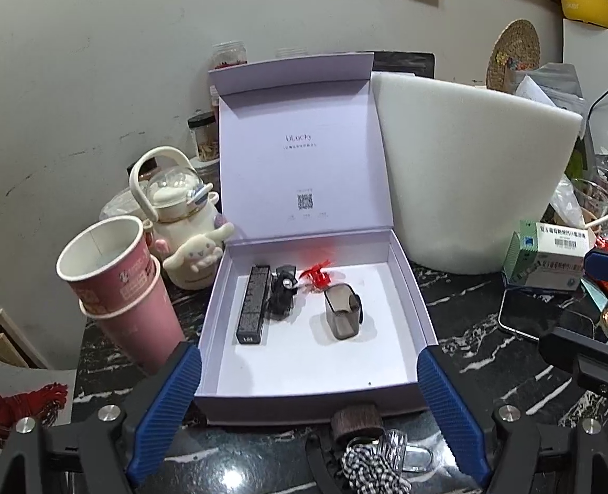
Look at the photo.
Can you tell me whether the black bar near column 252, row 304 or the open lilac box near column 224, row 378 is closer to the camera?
The open lilac box
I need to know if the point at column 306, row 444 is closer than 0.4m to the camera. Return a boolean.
True
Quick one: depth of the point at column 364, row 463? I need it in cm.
About 20.4cm
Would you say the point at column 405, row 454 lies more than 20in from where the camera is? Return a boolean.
False
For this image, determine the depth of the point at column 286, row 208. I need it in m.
About 0.416m
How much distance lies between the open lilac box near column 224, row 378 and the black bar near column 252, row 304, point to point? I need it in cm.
About 9.6cm
